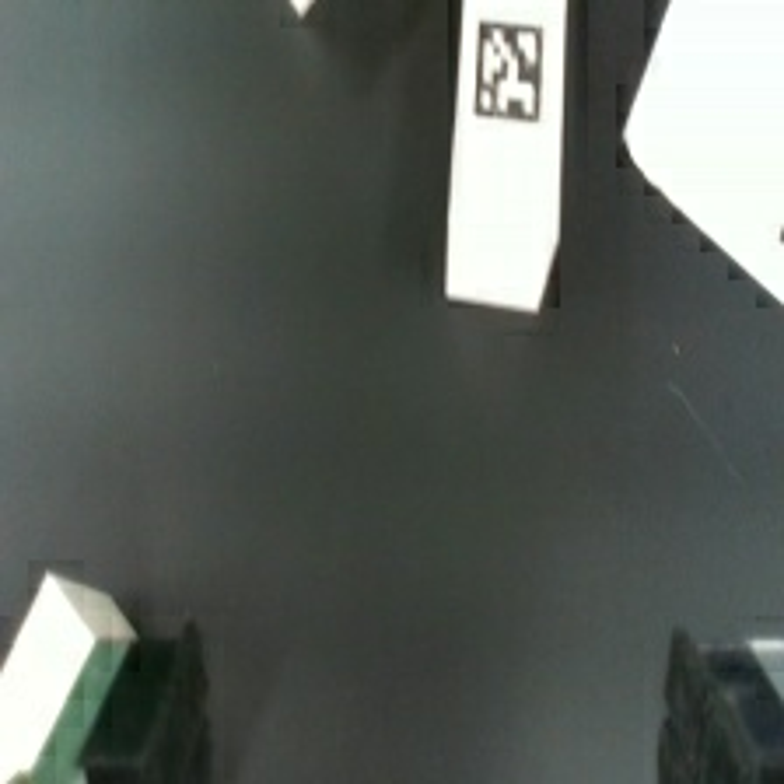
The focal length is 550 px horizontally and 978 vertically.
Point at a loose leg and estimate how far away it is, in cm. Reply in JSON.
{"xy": [509, 159], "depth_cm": 16.1}
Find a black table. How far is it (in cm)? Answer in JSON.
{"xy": [316, 456], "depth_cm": 17.8}
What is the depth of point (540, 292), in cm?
17.3
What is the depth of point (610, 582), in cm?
16.6
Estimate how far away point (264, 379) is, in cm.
18.4
